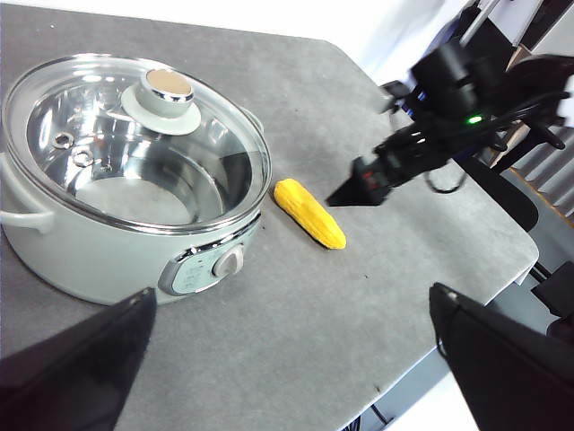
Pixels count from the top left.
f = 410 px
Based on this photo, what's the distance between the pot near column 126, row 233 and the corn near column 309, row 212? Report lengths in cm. 31.6 cm
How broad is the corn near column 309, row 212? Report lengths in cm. 4.5 cm
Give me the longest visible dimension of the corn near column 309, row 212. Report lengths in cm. 13.8 cm
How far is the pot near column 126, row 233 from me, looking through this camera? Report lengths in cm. 31.0 cm
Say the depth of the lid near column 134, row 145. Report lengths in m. 0.471 m
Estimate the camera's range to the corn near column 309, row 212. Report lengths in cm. 58.7 cm
